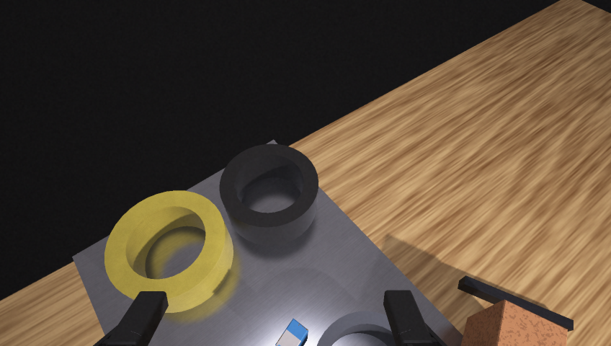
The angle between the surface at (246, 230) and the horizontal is 90 degrees.
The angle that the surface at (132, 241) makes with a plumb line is 0 degrees.
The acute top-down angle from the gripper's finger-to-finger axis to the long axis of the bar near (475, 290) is 25 degrees.
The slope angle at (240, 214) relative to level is 1 degree.
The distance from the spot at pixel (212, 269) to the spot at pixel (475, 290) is 26.1 cm.
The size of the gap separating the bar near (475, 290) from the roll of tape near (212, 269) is 24.2 cm.
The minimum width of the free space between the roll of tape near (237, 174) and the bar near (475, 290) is 17.0 cm.
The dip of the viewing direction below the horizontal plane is 56 degrees.
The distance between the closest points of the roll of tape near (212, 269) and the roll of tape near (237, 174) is 0.7 cm.
